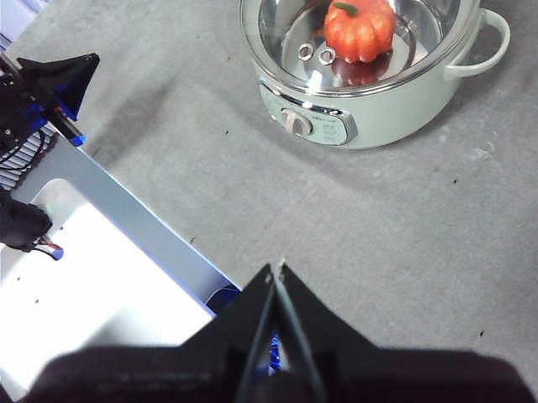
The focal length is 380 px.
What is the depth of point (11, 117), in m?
0.413
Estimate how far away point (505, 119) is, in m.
0.446
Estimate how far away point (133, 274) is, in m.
0.558
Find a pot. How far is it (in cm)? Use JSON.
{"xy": [395, 110], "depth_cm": 37.9}
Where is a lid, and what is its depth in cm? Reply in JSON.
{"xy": [282, 28], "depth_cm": 48.5}
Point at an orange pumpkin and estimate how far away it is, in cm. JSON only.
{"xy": [361, 28], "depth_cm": 41.0}
